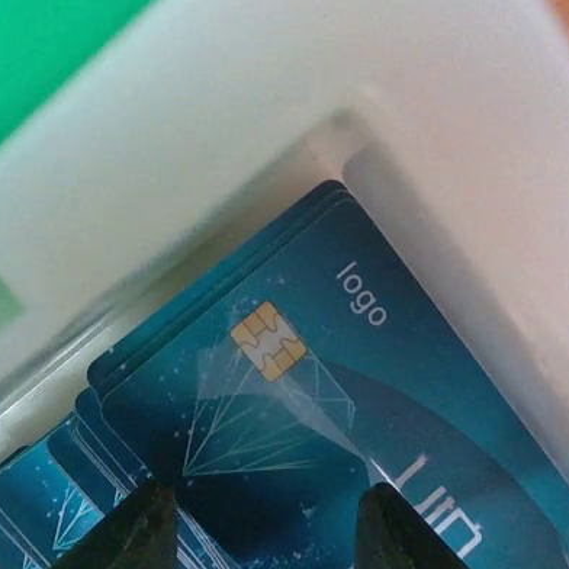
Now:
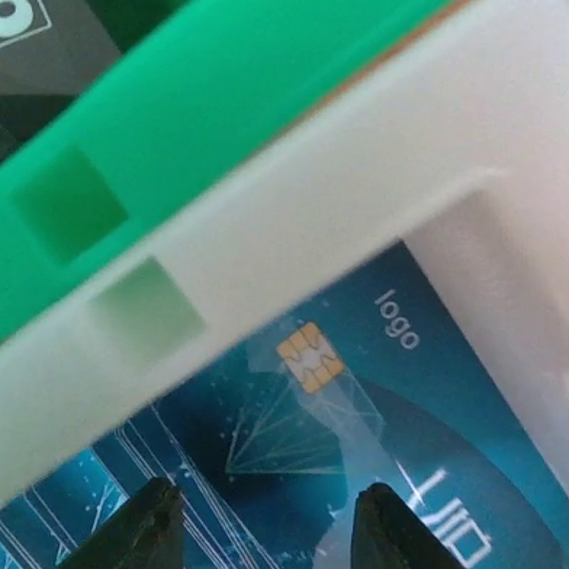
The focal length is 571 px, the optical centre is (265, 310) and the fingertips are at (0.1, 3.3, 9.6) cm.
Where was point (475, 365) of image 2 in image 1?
[452, 340]
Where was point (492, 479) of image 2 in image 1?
[480, 465]
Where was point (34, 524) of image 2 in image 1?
out of view
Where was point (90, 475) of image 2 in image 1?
[49, 479]
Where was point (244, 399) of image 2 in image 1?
[198, 393]
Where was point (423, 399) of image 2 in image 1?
[397, 381]
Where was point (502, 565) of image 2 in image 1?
[497, 555]
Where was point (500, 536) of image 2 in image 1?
[491, 525]
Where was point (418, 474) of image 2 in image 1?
[396, 462]
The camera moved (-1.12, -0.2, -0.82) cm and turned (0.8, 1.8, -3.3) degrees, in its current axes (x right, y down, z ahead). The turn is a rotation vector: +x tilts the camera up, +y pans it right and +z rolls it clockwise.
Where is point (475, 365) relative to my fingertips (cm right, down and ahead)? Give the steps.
Same point in image 1: (452, 340)
Lens distortion: small
With the camera's turn undone = (452, 340) rotated by (-0.8, -1.8, 3.3) degrees = (430, 358)
Parallax in x = 430 - 475 = -45 px
Pixels from centre = 430 - 265 = 165 px
Depth = (focal length * move right - pixels from centre * move ahead) / parallax = (571 * (-1.12) - 165 * (-0.82)) / (-45) = (-639.52 - (-135.3)) / (-45) = -504.22 / (-45) = 11.2 cm
Right of the camera = (x - centre x) * depth / focal length = (475 - 265) * 11.2 / 571 = 4.1 cm
Down from the camera = (y - centre y) * depth / focal length = (365 - 310) * 11.2 / 571 = 1.1 cm
From the fingertips = (right, down, depth) - fingertips = (4.1, 1.1, 11.2) - (0.1, 3.3, 9.6) = (4.0, -2.2, 1.6) cm
Between the fingers? no
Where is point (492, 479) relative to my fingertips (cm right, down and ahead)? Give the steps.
Same point in image 1: (480, 465)
Lens distortion: small
With the camera's turn undone = (480, 465) rotated by (-0.8, -1.8, 3.3) degrees = (451, 483)
Parallax in x = 451 - 492 = -41 px
Pixels from centre = 451 - 265 = 186 px
Depth = (focal length * move right - pixels from centre * move ahead) / parallax = (571 * (-1.12) - 186 * (-0.82)) / (-41) = (-639.52 - (-152.52)) / (-41) = -487 / (-41) = 11.9 cm
Right of the camera = (x - centre x) * depth / focal length = (492 - 265) * 11.9 / 571 = 4.7 cm
Down from the camera = (y - centre y) * depth / focal length = (479 - 310) * 11.9 / 571 = 3.5 cm
From the fingertips = (right, down, depth) - fingertips = (4.7, 3.5, 11.9) - (0.1, 3.3, 9.6) = (4.6, 0.2, 2.3) cm
Between the fingers? no
